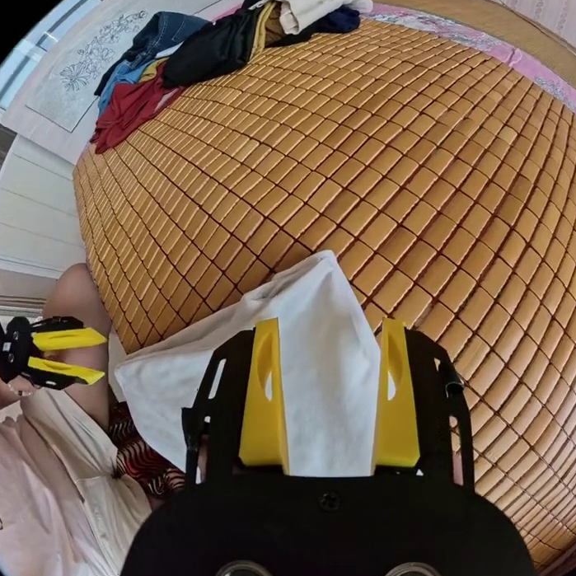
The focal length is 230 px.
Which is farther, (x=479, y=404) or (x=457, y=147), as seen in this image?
(x=457, y=147)

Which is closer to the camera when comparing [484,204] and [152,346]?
[484,204]

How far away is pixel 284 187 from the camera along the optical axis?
0.855 feet

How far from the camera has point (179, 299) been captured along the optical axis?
27.9 cm

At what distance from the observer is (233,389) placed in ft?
0.26

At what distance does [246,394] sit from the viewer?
75 millimetres

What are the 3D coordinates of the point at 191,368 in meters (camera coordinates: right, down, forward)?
(-0.110, 0.085, 0.238)

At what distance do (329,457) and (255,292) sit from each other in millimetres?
175

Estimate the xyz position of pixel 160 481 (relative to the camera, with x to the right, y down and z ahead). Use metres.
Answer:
(-0.263, 0.342, 0.303)

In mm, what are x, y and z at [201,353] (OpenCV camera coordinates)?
(-95, 66, 235)

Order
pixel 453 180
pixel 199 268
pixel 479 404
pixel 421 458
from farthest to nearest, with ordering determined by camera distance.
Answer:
pixel 199 268, pixel 453 180, pixel 479 404, pixel 421 458

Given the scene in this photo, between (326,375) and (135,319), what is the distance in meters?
0.29

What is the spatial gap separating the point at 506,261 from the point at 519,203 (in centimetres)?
8.1

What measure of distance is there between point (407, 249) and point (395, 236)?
0.059ft

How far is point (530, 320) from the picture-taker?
14.1 centimetres

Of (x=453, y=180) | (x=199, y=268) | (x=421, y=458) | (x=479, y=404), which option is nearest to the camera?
(x=421, y=458)

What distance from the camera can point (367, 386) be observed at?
0.589ft

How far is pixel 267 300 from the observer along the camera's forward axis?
0.22 metres

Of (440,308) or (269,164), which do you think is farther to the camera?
(269,164)

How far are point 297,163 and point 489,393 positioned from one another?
12.96 inches

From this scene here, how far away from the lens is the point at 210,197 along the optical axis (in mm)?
293

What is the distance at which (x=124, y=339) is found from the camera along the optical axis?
0.31m

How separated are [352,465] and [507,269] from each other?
9.86 inches
